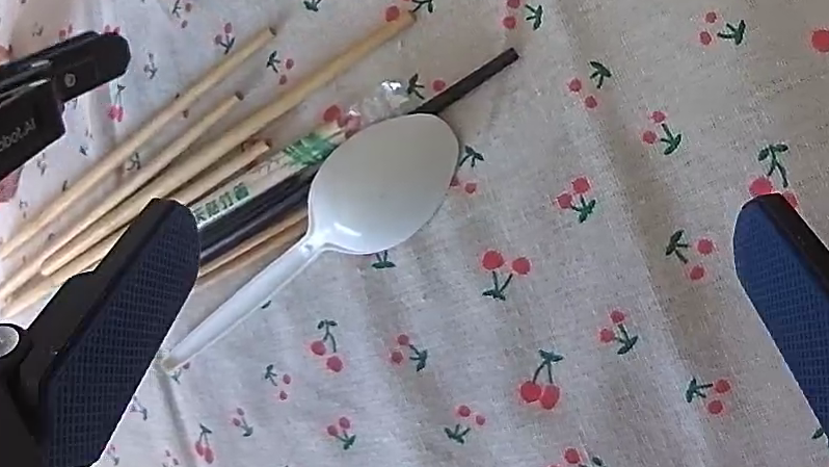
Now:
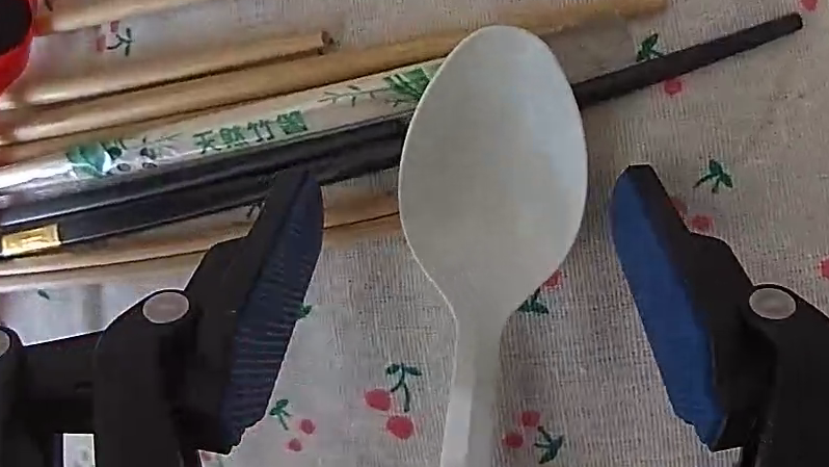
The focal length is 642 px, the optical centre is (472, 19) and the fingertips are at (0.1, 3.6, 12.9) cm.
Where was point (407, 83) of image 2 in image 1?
[297, 152]
